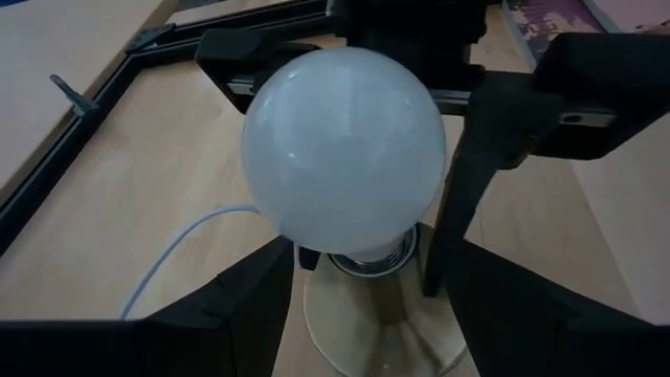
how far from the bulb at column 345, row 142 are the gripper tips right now 1.8 in
